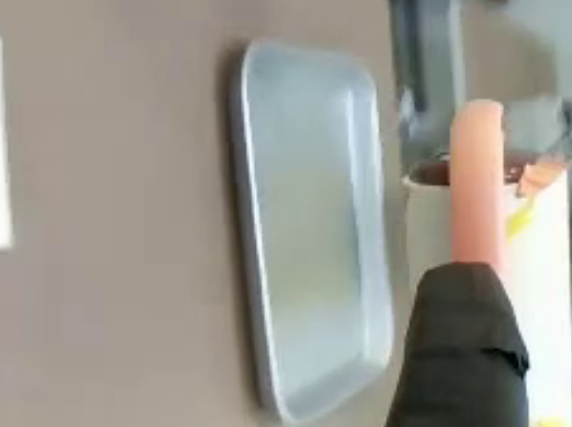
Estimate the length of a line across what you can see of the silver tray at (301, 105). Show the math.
Real size ≈ 36.1 cm
Opposite edges: (298, 48), (329, 410)
Size in the image = √((329 - 298)² + (410 - 48)²) = 363 px
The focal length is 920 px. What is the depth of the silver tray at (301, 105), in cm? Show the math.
Depth = focal length × real size / size in the image = 920 × 36.1 / 363 = 91.5 cm
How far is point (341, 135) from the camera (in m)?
1.018
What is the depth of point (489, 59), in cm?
240.0
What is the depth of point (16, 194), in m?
0.554
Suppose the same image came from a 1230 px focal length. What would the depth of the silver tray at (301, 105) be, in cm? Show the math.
Depth = focal length × real size / size in the image = 1230 × 36.1 / 363 = 122.3 cm
